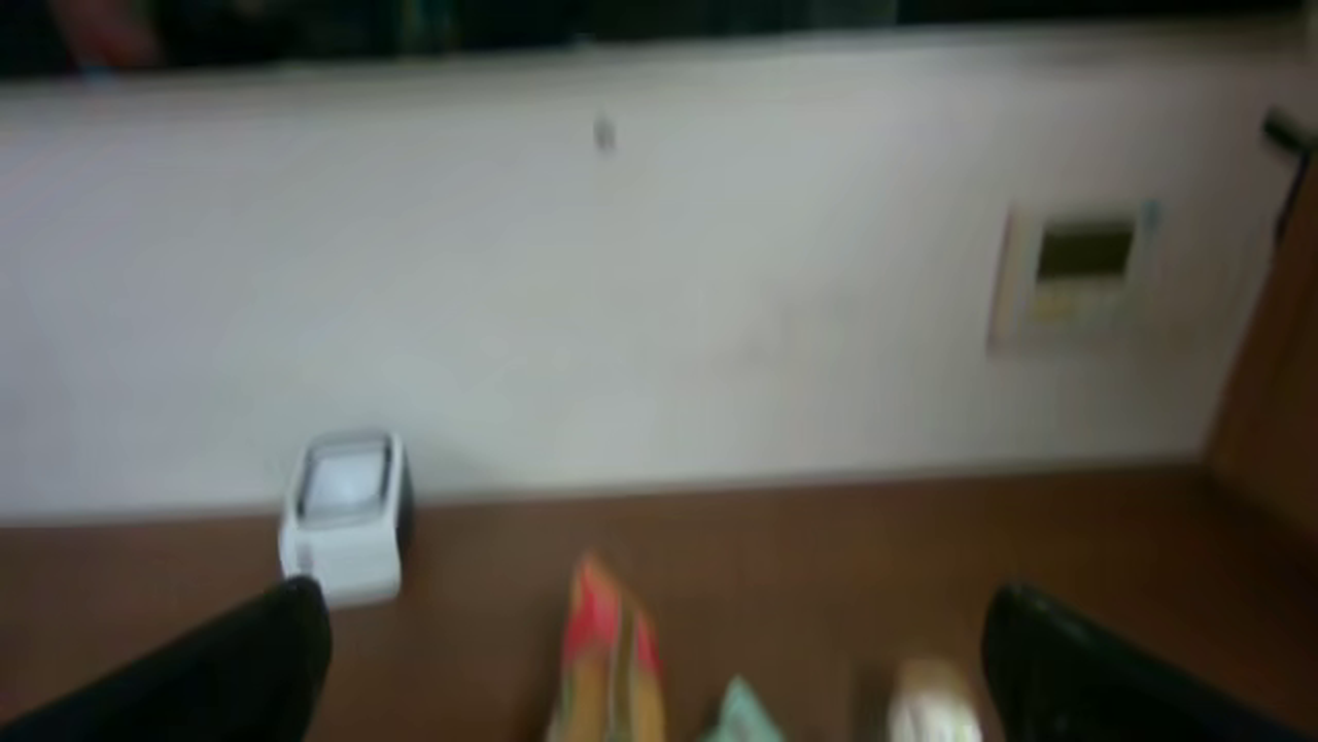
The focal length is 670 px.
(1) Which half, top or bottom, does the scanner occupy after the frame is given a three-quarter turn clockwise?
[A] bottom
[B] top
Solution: [A]
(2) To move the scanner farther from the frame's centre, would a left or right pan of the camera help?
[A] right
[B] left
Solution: [A]
